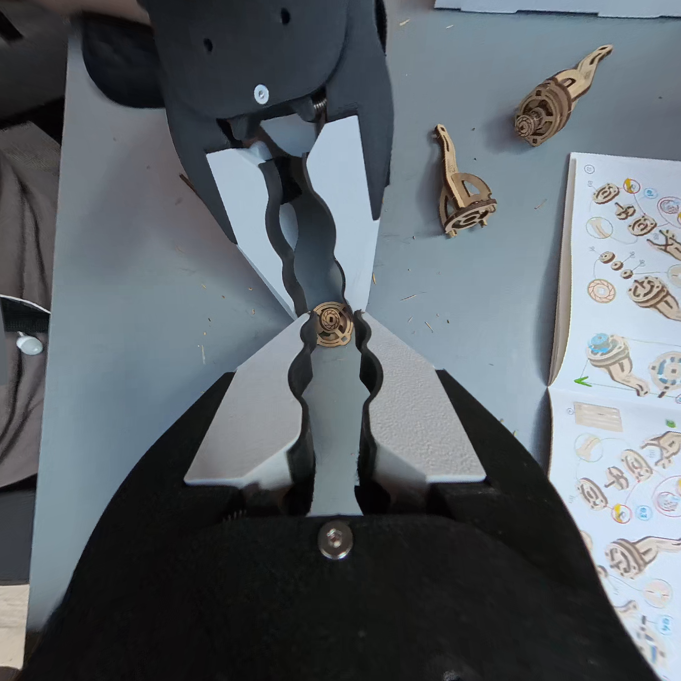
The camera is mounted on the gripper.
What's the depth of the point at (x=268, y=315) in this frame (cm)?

19.2 centimeters

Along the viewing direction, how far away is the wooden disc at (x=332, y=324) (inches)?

6.9 inches

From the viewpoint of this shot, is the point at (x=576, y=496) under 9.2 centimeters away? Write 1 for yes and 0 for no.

0

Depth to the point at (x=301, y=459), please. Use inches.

2.9 inches

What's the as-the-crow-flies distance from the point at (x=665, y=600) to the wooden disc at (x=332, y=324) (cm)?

22.9 centimeters

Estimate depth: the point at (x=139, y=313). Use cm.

20.1 centimeters

